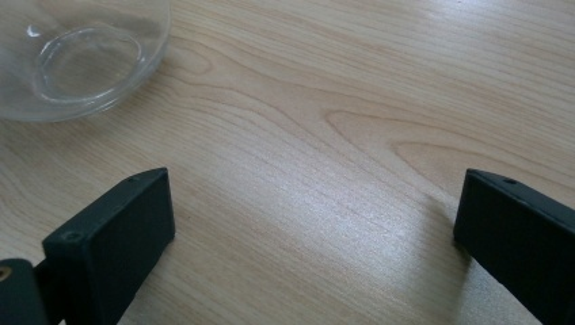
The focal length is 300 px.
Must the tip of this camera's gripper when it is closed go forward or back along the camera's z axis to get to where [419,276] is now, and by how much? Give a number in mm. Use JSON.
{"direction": "back", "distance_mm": 24}

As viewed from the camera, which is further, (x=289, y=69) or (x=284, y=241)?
(x=289, y=69)

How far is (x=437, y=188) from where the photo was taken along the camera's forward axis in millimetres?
101

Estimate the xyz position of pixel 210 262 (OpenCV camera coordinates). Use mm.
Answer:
(-24, 31, 92)

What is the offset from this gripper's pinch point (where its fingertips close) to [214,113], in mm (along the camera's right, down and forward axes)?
(-37, -26, 4)

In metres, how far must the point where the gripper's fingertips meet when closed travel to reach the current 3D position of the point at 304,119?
0.023

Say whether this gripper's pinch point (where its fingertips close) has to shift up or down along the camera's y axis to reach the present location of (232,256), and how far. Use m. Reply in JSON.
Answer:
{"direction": "down", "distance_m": 0.023}

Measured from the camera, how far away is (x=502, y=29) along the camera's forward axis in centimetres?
13.4

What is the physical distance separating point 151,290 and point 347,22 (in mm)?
135

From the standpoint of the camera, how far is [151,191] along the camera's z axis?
2.87 inches

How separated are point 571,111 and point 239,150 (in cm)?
12.9

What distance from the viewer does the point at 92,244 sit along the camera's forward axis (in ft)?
0.181

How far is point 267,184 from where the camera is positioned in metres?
0.103

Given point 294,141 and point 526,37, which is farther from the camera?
point 526,37

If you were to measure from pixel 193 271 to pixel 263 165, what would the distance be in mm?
41

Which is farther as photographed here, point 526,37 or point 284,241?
point 526,37

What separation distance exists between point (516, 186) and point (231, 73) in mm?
105

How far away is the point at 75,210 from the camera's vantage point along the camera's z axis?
99 mm

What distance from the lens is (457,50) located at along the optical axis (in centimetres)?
12.9

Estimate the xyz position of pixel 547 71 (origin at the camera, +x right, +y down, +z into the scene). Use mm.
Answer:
(109, -38, 123)

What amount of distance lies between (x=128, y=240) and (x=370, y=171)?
0.077 metres

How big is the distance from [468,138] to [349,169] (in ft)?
0.155

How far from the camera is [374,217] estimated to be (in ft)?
0.318

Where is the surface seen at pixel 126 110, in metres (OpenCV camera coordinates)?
(-0.064, -0.021, 0.117)

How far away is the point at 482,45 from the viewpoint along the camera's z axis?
0.130 meters
